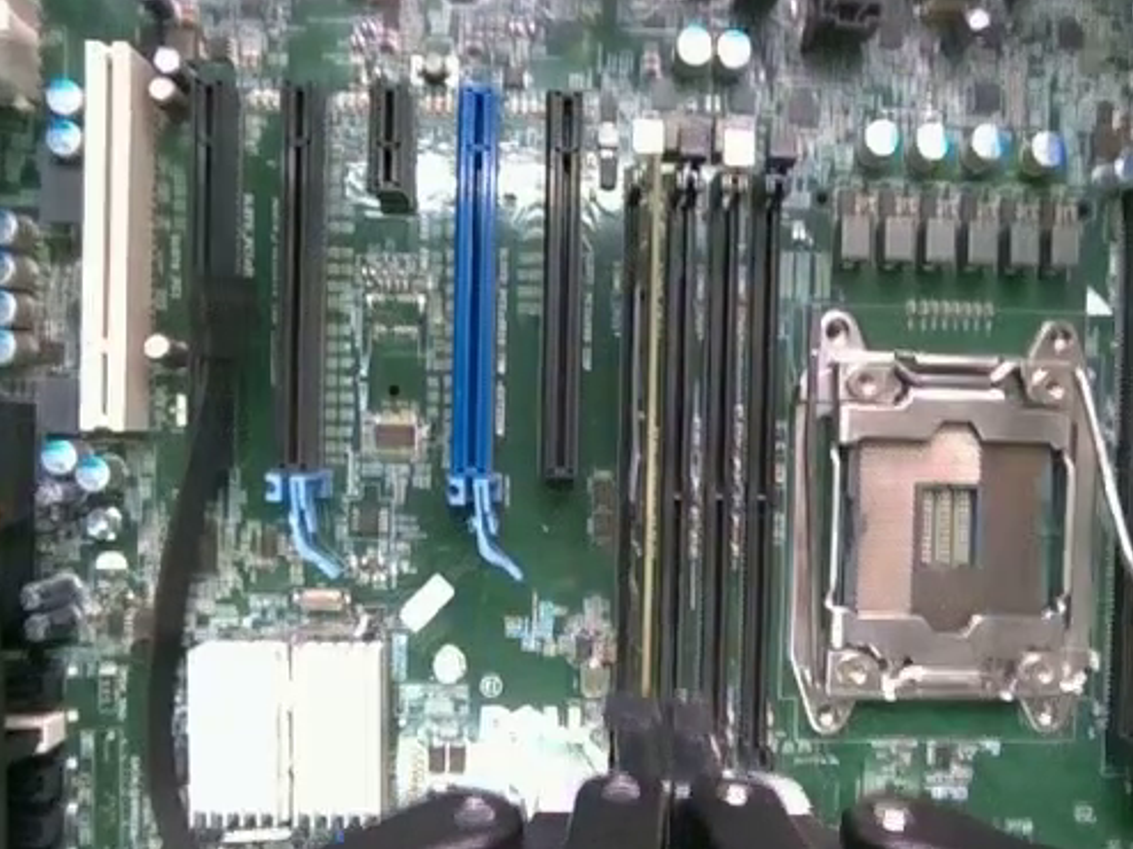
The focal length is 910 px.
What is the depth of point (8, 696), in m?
0.210
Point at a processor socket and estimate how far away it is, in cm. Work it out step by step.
Position in the image: (946, 476)
Opposite edges: (942, 698), (946, 356)
Span in pixels = √((946 - 942)² + (698 - 356)²) = 342 px
Physical span ≈ 8.4 cm
Distance from the camera = focal length · physical span / span in pixels = 910 · 8.4 / 342 = 22.4 cm
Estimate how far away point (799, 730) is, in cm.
22.4
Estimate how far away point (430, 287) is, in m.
0.218
